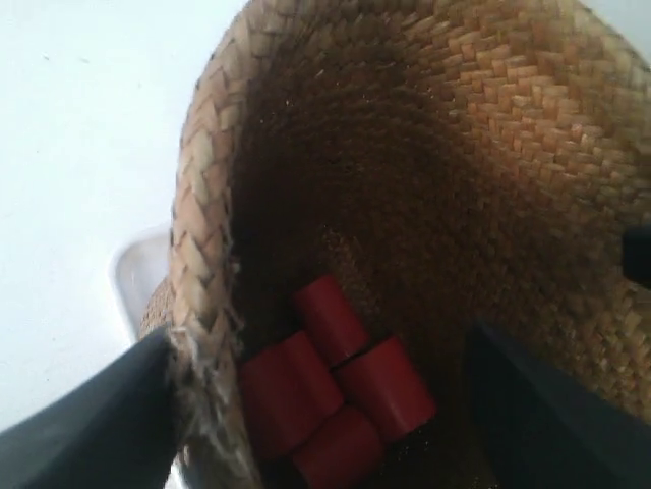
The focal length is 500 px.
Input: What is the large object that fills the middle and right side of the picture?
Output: It is a woven basket.
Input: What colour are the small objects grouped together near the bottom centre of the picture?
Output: Red
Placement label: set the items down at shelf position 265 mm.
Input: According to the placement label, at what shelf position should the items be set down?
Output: The items should be set down at shelf position 265 mm.
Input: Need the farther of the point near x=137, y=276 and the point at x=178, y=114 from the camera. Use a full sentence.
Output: Of the point near x=137, y=276 and the point at x=178, y=114, the camera is farther from the point at x=178, y=114.
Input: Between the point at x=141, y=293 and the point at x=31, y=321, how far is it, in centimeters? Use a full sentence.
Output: The distance from the point at x=31, y=321 to the point at x=141, y=293 is 6 cm.
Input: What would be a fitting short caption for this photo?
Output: Red pieces inside a woven basket
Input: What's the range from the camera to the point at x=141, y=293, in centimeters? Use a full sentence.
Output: From the viewpoint of this photo, the point at x=141, y=293 is 33 cm away.
